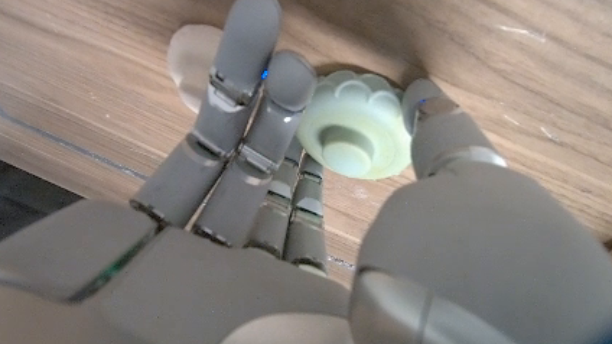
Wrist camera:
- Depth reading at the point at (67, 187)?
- The camera is 54.6 centimetres from the point at (67, 187).
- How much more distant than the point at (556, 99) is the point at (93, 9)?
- 4.1 centimetres.
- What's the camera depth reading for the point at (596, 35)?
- It's about 10.7 centimetres away.
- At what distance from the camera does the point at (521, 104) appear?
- Somewhere near 13.4 centimetres.
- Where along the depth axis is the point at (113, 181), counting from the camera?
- Roughly 41.9 centimetres.
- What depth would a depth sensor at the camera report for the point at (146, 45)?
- It's 17.9 centimetres away.
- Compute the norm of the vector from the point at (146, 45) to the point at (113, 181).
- roughly 30.3 centimetres
